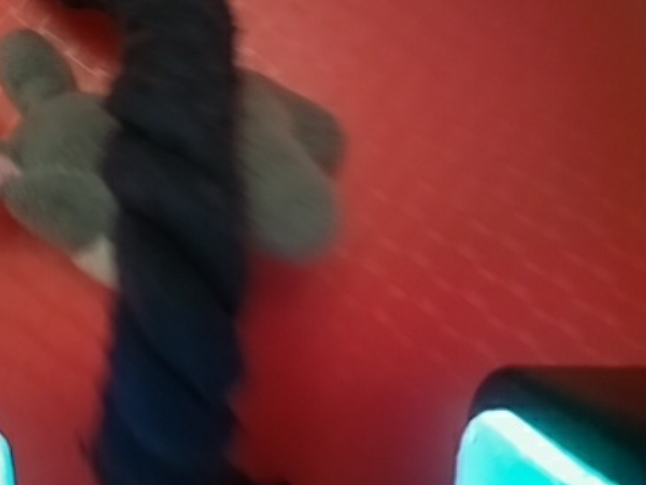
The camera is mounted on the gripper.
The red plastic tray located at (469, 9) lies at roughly 15.2 centimetres from the camera.
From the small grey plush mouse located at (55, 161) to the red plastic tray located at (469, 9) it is 11.0 centimetres.
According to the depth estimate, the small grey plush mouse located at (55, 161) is 9.5 centimetres from the camera.
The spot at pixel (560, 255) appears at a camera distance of 15.7 centimetres.
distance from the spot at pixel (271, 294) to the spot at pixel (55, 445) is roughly 6.3 centimetres
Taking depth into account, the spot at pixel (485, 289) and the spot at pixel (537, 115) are 4.6 centimetres apart.
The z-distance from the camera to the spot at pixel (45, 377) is 13.1 centimetres.
